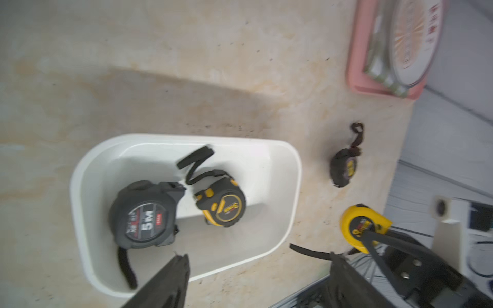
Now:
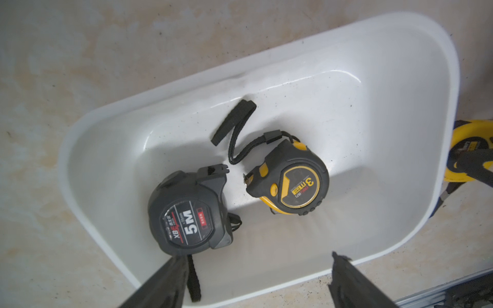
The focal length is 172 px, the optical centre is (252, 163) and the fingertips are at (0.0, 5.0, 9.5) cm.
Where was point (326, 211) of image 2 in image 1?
[239, 228]
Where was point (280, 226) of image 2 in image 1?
[207, 235]
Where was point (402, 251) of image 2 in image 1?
[276, 265]
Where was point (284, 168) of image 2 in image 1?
[224, 194]
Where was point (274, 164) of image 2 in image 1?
[217, 190]
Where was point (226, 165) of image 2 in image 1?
[182, 184]
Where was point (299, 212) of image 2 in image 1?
[225, 225]
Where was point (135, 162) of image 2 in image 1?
[107, 165]
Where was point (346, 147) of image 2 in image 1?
[257, 190]
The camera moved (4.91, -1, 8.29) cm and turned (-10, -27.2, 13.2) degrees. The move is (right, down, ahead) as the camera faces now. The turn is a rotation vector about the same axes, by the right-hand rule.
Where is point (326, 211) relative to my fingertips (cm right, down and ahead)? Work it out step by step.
Same point in image 1: (239, 228)
Lens distortion: small, but non-square pixels can throw off triangulation
Estimated depth ≈ 18.7 cm
Right of the camera ≈ 8.1 cm
Down from the camera ≈ 4.8 cm
Offset = (right, down, depth) - fingertips = (8.1, 4.8, 18.7) - (0.0, 5.0, 9.5) = (8.1, -0.2, 9.2) cm
Would the fingertips close on that exact spot? no
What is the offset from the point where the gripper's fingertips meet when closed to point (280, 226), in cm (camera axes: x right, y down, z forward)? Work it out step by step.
Same point in image 1: (207, 235)
Lens distortion: small, but non-square pixels can throw off triangulation
Estimated depth ≈ 18.9 cm
Right of the camera ≈ 3.0 cm
Down from the camera ≈ 6.5 cm
Offset = (right, down, depth) - fingertips = (3.0, 6.5, 18.9) - (0.0, 5.0, 9.5) = (3.0, 1.5, 9.4) cm
Would the fingertips close on that exact spot? no
